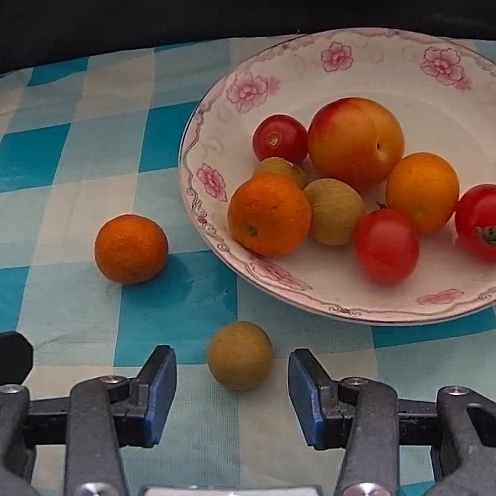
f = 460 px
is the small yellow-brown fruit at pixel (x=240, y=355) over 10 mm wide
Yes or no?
Yes
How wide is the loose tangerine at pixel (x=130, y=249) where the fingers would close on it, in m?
0.034 m
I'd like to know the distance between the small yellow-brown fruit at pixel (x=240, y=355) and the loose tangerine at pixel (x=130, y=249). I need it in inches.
2.6 in
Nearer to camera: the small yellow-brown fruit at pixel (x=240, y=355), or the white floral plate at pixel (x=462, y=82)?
The small yellow-brown fruit
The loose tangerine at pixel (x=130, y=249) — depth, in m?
0.196 m
